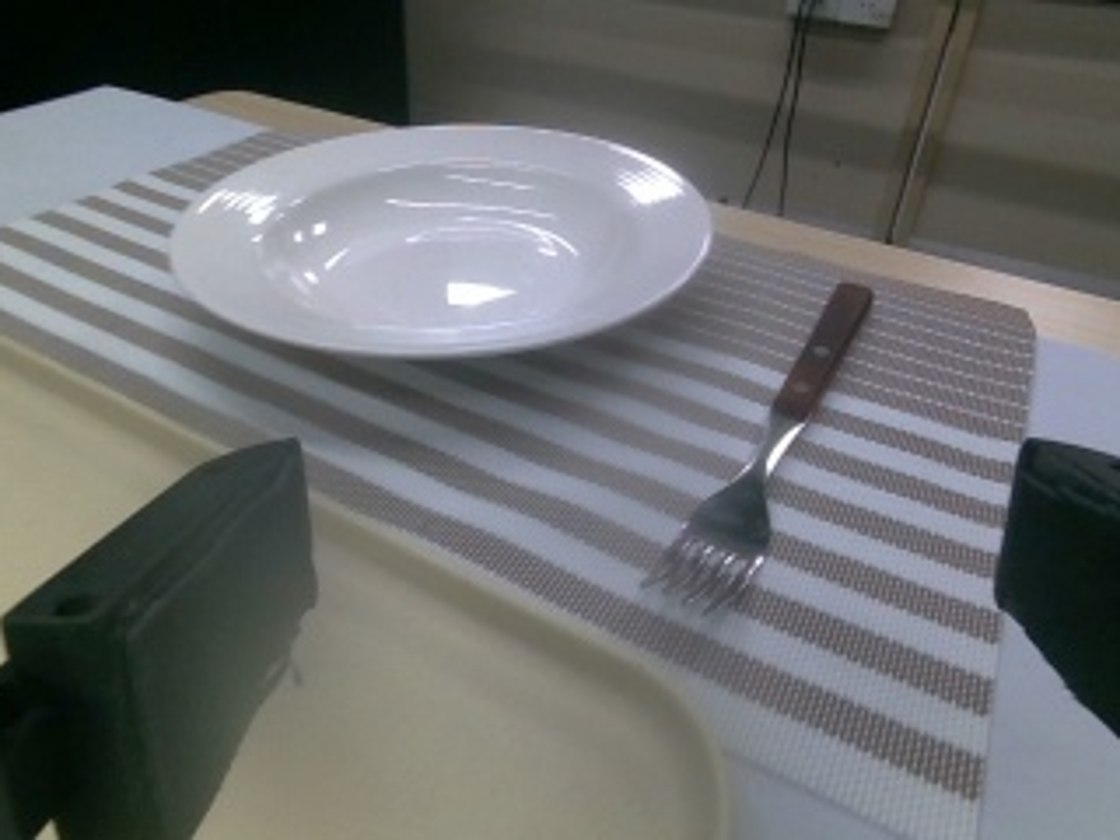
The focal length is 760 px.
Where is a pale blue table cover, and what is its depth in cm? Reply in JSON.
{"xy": [22, 141], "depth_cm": 45.3}
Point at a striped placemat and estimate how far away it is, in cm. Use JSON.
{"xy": [897, 579], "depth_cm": 20.7}
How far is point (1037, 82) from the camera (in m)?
1.154
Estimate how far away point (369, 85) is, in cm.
122.6
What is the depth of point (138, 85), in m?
0.887
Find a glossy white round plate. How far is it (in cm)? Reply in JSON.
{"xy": [442, 239], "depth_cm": 34.8}
